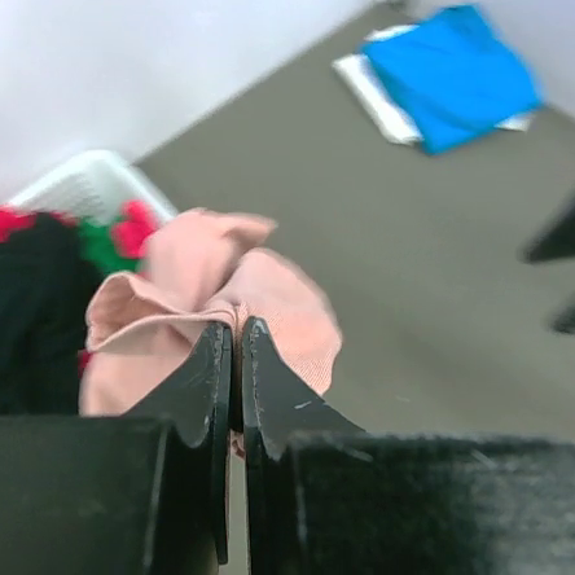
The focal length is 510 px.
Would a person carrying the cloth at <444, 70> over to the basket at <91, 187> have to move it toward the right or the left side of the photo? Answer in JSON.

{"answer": "left"}

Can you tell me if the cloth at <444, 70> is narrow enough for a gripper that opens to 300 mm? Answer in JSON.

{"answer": true}

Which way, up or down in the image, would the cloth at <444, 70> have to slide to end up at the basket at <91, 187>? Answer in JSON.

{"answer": "down"}

